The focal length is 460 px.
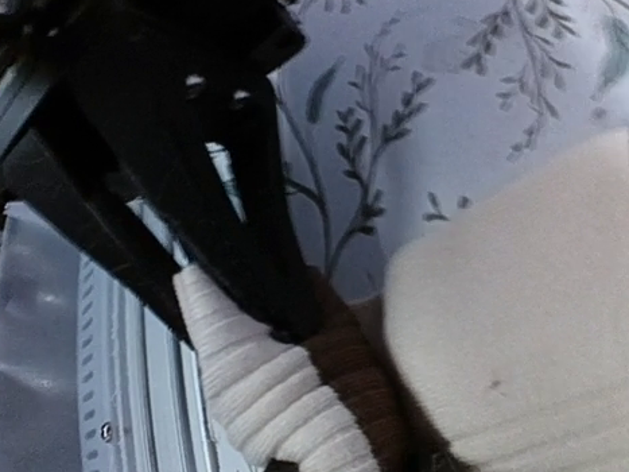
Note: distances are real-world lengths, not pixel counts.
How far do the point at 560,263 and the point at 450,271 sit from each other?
2.4 centimetres

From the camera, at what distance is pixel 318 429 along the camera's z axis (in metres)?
0.08

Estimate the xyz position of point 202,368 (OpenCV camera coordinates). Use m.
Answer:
(-0.025, 0.029, 0.096)

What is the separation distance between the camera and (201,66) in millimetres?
106

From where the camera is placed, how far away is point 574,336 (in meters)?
0.07

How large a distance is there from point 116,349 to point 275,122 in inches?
6.04

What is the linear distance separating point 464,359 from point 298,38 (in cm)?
9.9

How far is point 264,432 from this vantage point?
3.42 inches

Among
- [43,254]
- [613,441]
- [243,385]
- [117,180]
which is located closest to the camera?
[613,441]

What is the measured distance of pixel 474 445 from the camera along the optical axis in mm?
83

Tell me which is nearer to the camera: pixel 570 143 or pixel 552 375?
pixel 552 375

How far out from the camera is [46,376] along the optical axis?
29.2cm

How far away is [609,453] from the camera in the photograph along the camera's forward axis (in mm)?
66

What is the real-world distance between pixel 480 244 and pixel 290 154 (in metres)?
0.09

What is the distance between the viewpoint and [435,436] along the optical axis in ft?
0.29

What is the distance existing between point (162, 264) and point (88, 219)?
21 millimetres

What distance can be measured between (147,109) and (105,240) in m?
0.03

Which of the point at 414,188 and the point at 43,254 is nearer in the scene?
the point at 414,188

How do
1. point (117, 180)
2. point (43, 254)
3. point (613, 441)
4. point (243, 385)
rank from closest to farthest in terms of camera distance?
1. point (613, 441)
2. point (243, 385)
3. point (117, 180)
4. point (43, 254)

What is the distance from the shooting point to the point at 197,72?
10.6cm

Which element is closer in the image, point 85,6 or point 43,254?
point 85,6

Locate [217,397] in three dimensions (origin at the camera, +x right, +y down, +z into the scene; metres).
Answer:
(-0.021, 0.034, 0.093)

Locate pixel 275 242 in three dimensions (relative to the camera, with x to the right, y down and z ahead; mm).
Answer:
(-10, 2, 114)
